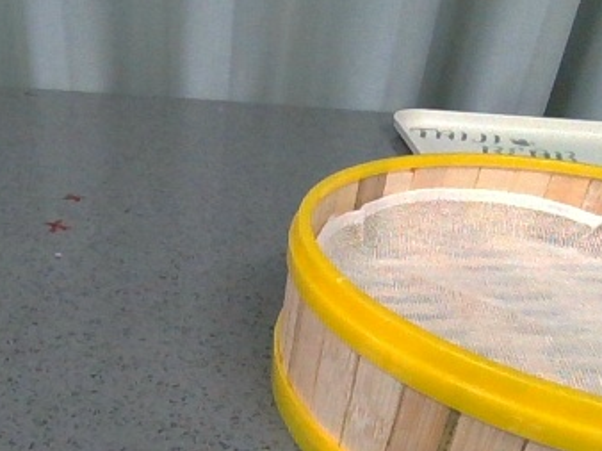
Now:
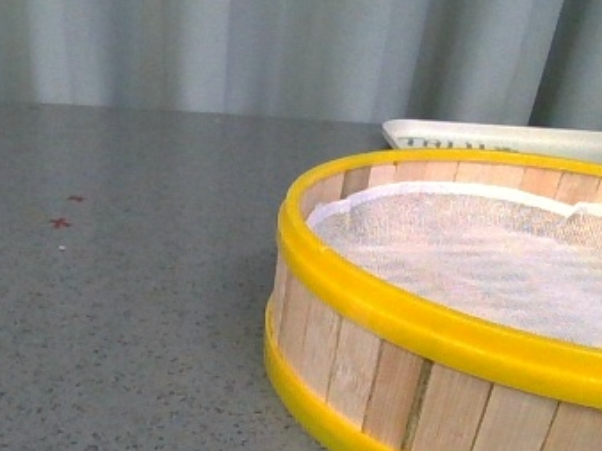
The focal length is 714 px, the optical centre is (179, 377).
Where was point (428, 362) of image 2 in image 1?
[455, 413]
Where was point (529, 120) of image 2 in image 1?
[547, 106]
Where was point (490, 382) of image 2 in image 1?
[524, 439]
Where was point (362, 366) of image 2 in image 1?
[381, 410]
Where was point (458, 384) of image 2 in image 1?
[488, 438]
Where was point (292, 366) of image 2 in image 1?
[303, 398]
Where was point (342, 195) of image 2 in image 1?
[356, 205]
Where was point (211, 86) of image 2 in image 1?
[214, 72]
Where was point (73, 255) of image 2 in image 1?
[70, 263]
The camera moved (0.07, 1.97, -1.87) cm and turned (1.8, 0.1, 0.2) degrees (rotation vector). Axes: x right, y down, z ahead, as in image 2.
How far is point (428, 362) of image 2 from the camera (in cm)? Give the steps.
Same point in image 1: (455, 413)
Lens distortion: small
Corrected for the turn = (455, 413) rotated by (-1.8, -0.1, -0.2) degrees = (454, 435)
Shift in y = 435 − 362 = 73 px
Pixels from centre = 435 − 377 = 58 px
Depth = (focal length × move down − pixels from centre × move ahead) / shift = (714 × 1.97 − 58 × (-1.87)) / 73 = (1406.58 − (-108.46)) / 73 = 1515.04 / 73 = 20.8 cm
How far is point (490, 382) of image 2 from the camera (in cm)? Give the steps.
Same point in image 1: (524, 439)
Lens distortion: small
Corrected for the turn = (524, 439) rotated by (-1.8, -0.1, -0.2) degrees = (524, 460)
Shift in y = 460 − 382 = 78 px
Pixels from centre = 460 − 377 = 83 px
Depth = (focal length × move down − pixels from centre × move ahead) / shift = (714 × 1.97 − 83 × (-1.87)) / 78 = (1406.58 − (-155.21)) / 78 = 1561.79 / 78 = 20.0 cm
